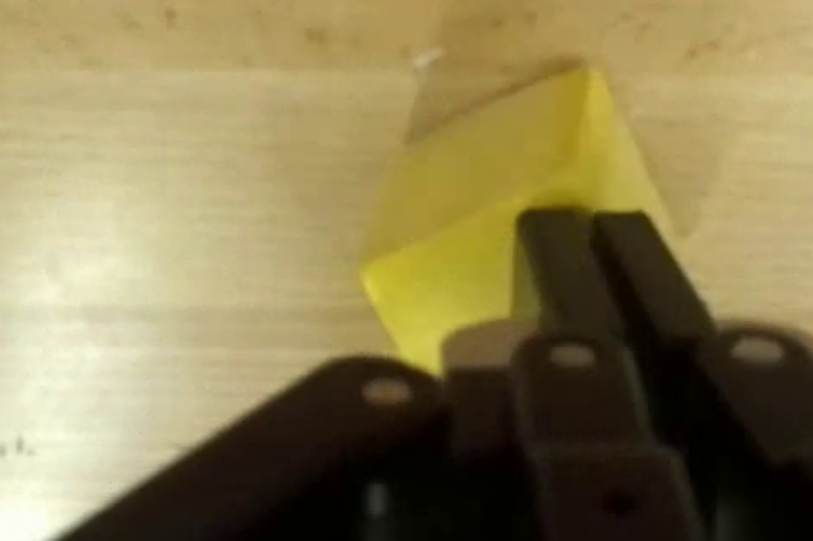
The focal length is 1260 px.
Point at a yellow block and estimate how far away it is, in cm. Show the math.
Location: (447, 224)
Opposite edges: (364, 288), (631, 133)
Size in pixels = sqrt((631 - 364)^2 + (288 - 133)^2) = 309 px
Real size: about 4.6 cm
Depth = focal length * real size / size in pixels = 1260 * 4.6 / 309 = 18.8 cm
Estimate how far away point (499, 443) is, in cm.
12.1
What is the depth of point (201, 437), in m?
0.23
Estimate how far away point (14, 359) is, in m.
0.22
